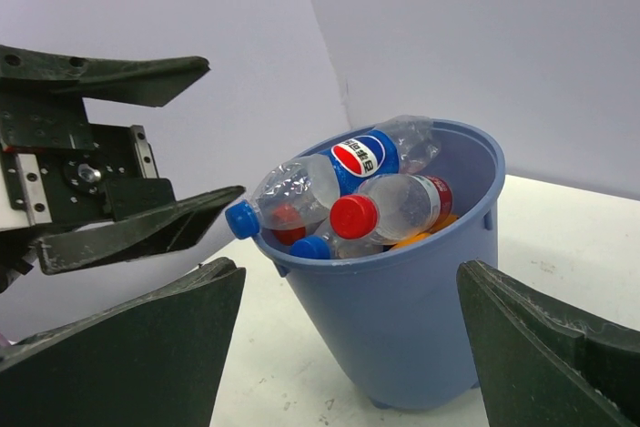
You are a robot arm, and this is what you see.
Estimate the width of the red cap at <352, 211>: is it below 6.2 centimeters?
Answer: Yes.
If the robot picked up the bin at <380, 299>, which way would it have to carry it in the image to reach the red cap at <352, 211>, down or up?
Answer: up
In the image, to move the bin at <380, 299> to the bottle at <288, 204>, is the direction down or up?
Answer: up
